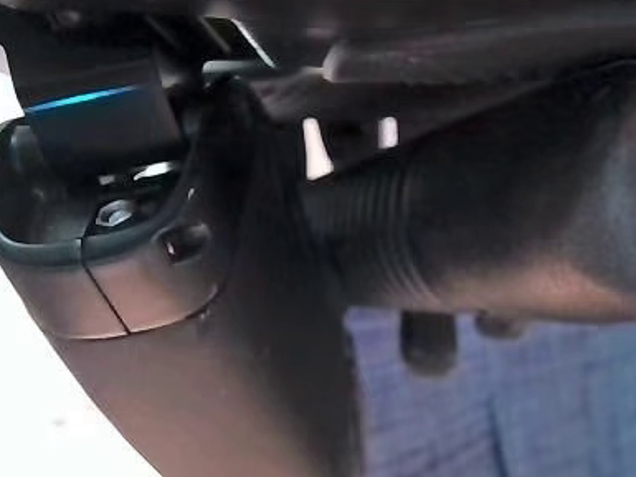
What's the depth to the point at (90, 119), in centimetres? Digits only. 6.1
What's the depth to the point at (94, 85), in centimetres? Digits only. 6.0
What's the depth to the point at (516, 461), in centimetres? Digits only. 25.7
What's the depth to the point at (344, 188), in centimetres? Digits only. 7.7
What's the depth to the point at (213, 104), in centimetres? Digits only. 6.5
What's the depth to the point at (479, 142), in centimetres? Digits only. 6.4
